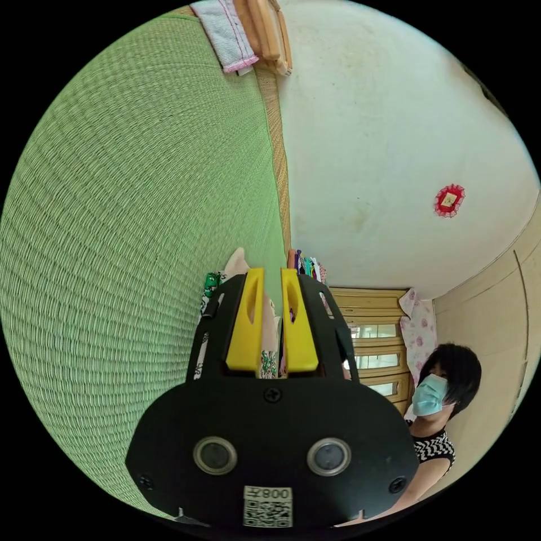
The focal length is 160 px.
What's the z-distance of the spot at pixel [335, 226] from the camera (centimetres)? 130
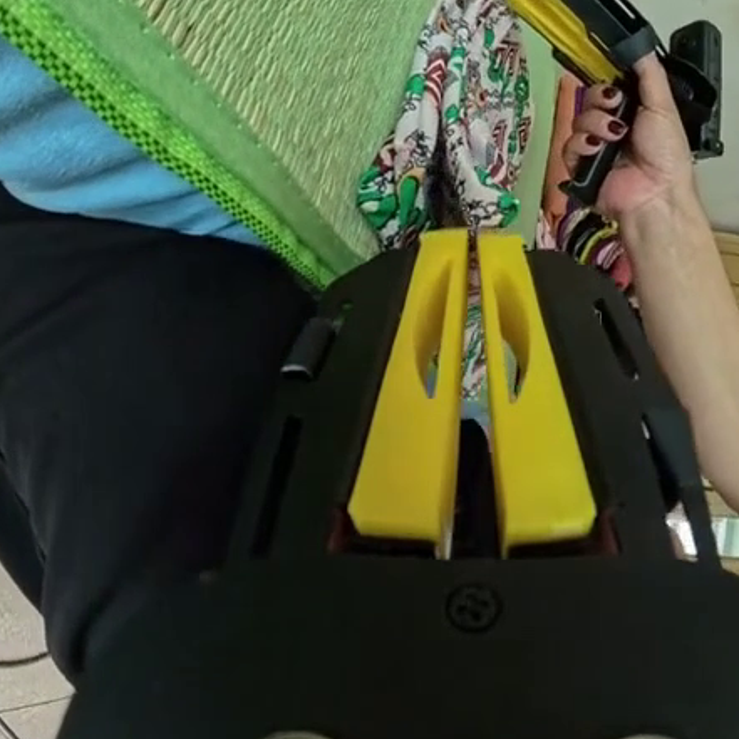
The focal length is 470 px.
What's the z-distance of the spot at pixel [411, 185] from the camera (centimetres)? 25
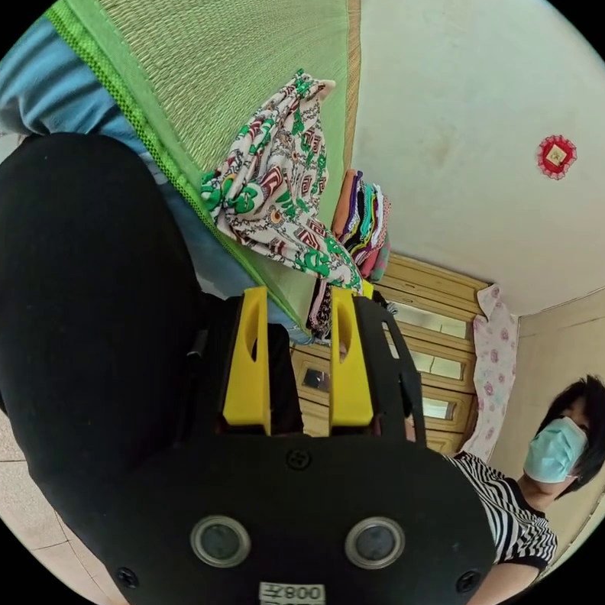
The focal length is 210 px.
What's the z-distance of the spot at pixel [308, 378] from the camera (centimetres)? 229
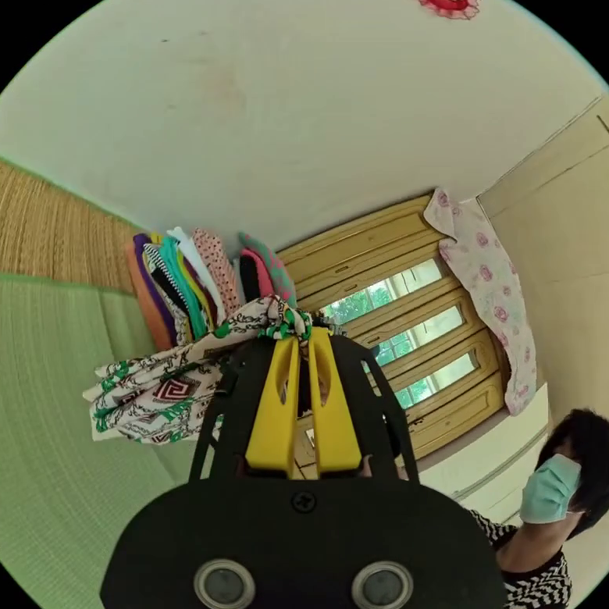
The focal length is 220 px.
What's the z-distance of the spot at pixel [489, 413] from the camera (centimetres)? 158
